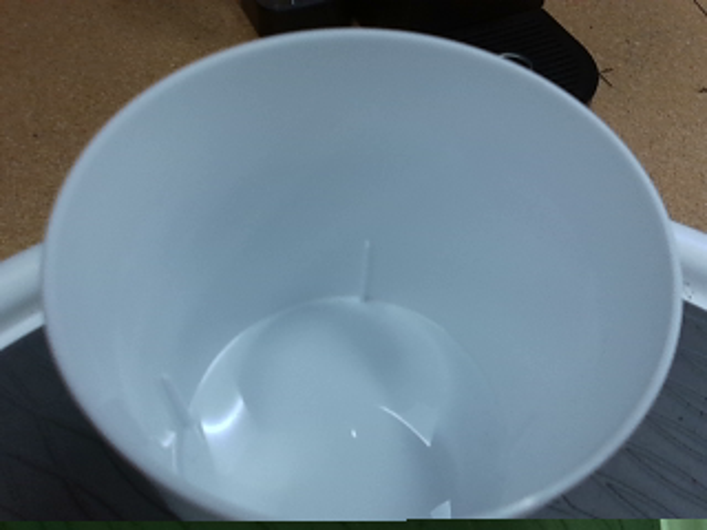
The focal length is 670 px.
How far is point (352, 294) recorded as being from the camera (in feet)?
0.493

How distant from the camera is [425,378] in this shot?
0.141 m

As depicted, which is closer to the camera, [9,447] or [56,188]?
[9,447]

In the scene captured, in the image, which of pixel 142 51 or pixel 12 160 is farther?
pixel 142 51

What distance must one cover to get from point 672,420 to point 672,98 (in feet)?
1.362

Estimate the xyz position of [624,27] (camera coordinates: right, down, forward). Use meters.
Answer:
(0.211, -0.193, 0.554)

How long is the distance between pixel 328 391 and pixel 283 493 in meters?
0.022

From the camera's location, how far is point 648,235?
82mm

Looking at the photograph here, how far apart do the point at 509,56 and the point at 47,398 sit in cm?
40.7

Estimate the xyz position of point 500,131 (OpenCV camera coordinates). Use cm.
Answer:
(2.1, -2.0, 10.2)

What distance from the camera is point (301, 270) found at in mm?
140

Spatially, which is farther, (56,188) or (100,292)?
(56,188)

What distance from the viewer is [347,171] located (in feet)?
0.394

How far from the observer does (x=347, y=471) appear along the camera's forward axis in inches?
5.17

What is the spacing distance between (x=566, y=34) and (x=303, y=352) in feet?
1.396

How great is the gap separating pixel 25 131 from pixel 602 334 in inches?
17.55

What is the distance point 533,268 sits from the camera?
111 millimetres

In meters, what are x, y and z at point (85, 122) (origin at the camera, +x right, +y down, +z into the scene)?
(-0.186, -0.094, 0.454)

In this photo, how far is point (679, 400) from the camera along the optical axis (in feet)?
0.511

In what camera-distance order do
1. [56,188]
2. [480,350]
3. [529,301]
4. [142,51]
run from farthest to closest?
1. [142,51]
2. [56,188]
3. [480,350]
4. [529,301]

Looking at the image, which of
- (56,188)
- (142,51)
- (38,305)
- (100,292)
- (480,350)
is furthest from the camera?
(142,51)

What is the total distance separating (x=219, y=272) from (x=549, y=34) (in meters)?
0.434

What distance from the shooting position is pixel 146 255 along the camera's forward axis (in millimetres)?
100
